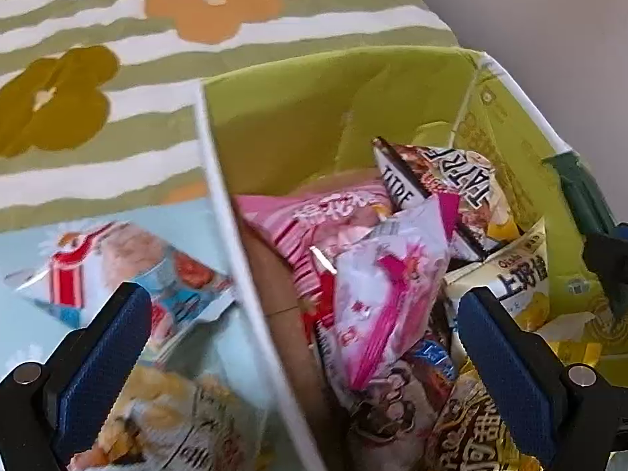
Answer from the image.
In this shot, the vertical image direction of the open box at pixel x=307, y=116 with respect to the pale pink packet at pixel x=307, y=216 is up.
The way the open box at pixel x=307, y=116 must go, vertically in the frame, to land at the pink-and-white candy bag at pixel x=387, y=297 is down.
